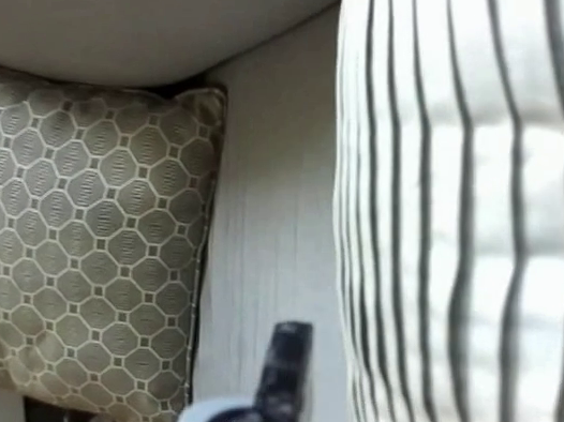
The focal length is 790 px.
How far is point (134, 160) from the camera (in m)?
0.89
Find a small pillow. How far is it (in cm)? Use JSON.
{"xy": [61, 167], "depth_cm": 88.2}
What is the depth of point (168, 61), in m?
0.83
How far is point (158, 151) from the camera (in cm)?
89.9
